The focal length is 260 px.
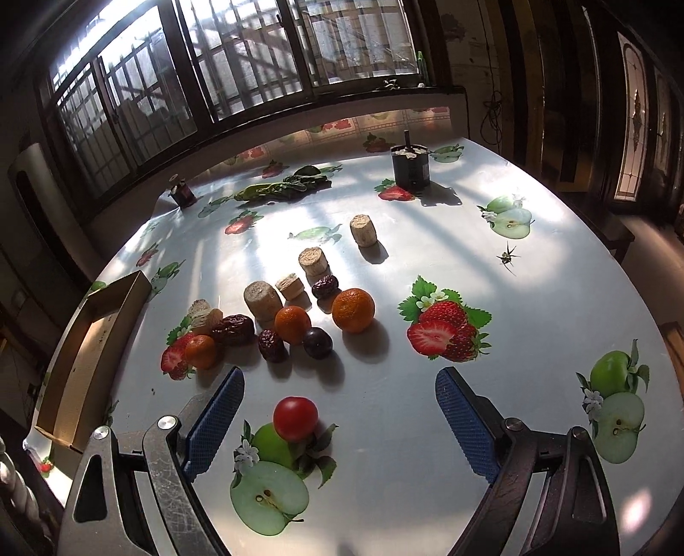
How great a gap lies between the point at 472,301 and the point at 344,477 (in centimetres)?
17.2

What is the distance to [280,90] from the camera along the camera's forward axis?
1039 millimetres

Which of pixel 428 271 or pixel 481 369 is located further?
pixel 428 271

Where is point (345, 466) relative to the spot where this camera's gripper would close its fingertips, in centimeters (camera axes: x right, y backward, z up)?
(0.4, -1.4, -7.3)

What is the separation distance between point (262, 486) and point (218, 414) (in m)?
0.105

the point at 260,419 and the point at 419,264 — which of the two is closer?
the point at 260,419

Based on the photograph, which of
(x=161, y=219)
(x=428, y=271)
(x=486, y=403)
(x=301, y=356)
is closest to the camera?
(x=486, y=403)

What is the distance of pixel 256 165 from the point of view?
61.9cm

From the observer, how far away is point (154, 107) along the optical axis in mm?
973

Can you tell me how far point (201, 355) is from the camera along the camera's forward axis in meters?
0.210

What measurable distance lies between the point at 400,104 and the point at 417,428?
51.14 inches

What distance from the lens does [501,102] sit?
85.4cm

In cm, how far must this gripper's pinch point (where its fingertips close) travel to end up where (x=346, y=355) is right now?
7.4

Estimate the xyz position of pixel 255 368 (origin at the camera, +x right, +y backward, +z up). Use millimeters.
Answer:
(-71, -212, -63)

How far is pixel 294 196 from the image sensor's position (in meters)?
0.433

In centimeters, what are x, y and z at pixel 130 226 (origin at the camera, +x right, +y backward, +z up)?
(-144.7, -136.4, 47.8)

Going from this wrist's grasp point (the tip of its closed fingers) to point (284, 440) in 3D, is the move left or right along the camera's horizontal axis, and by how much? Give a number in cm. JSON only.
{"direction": "left", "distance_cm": 3.9}

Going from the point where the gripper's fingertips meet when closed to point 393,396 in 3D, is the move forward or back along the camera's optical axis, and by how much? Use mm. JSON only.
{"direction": "forward", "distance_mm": 40}

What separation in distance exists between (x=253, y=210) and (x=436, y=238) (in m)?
0.327

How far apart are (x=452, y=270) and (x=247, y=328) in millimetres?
199

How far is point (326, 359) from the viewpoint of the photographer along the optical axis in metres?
0.204

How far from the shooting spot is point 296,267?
292 millimetres

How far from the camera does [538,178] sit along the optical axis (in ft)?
2.837

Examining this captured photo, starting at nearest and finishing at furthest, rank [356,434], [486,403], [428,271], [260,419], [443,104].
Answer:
[486,403], [356,434], [260,419], [428,271], [443,104]

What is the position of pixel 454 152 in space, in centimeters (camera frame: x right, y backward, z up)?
(23.1, -43.0, 28.4)

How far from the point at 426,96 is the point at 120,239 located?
2.162m

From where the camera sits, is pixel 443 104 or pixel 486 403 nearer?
pixel 486 403
